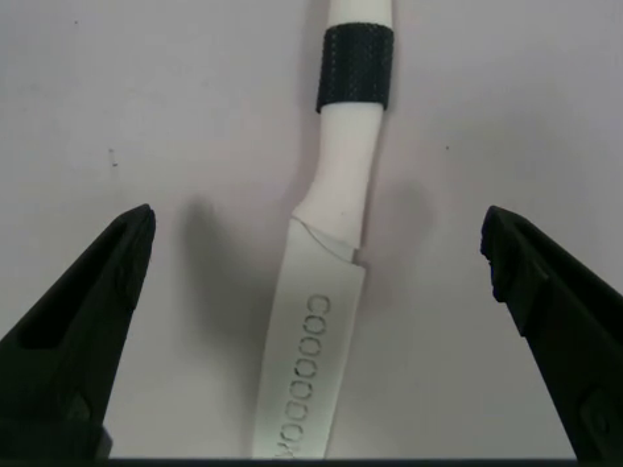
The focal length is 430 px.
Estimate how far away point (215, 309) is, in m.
0.140
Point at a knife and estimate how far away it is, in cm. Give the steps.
Location: (321, 276)
Edges: (291, 219), (360, 232)
Size in pixels = √((360 - 291)² + (232 - 219)²) = 70 px
Physical size ≈ 2.2 cm
Depth = focal length × physical size / size in pixels = 430 × 2.2 / 70 = 13.5 cm
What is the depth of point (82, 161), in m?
0.140
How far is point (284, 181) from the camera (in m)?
0.140
